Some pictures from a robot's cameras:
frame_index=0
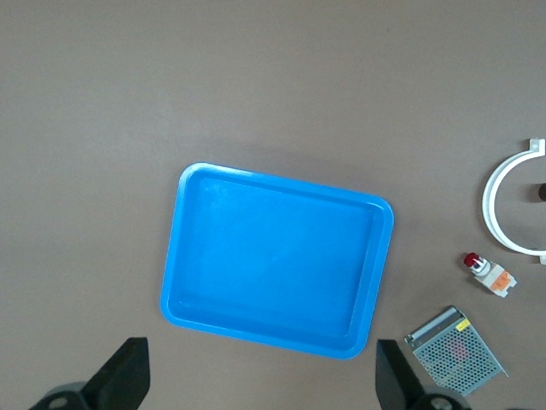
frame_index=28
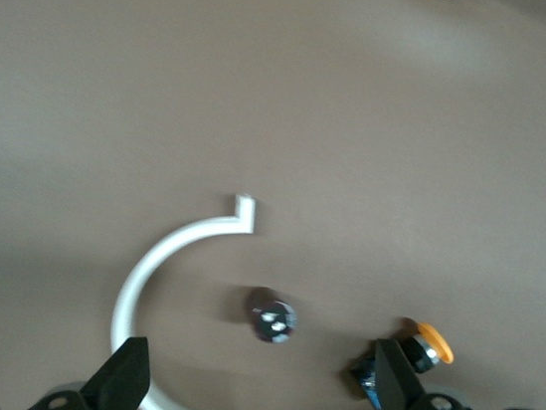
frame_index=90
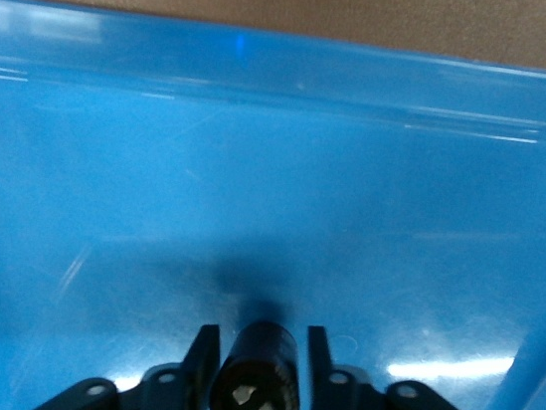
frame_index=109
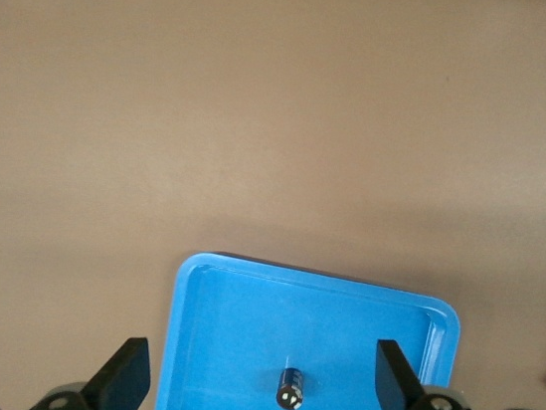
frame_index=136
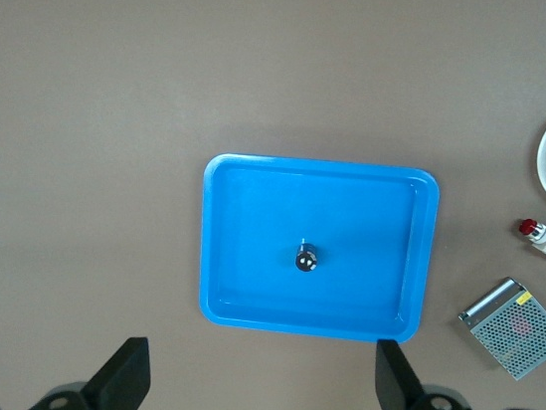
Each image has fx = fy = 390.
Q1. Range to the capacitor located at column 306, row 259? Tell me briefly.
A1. That's 0.545 m.

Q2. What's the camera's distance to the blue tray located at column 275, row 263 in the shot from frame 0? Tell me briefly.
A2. Approximately 0.625 m.

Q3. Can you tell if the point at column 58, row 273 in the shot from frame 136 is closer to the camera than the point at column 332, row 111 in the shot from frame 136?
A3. Nope

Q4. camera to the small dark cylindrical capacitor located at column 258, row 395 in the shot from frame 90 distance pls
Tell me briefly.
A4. I'd estimate 0.131 m.

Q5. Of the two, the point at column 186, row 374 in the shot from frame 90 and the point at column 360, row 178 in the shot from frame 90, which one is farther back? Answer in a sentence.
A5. The point at column 360, row 178 in the shot from frame 90 is the farther one.

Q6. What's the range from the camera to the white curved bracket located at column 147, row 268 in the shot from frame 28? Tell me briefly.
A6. 0.261 m from the camera.

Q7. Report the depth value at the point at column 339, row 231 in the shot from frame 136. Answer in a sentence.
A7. The camera is 0.580 m from the point at column 339, row 231 in the shot from frame 136.

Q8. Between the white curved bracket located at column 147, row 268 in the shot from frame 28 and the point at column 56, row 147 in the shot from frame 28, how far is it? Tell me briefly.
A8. Roughly 0.107 m in a straight line.

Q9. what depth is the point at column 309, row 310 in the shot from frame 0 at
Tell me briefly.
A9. 0.627 m from the camera.

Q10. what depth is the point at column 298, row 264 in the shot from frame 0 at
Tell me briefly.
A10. 0.623 m or so.

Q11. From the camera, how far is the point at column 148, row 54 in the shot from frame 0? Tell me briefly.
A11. 0.613 m from the camera.

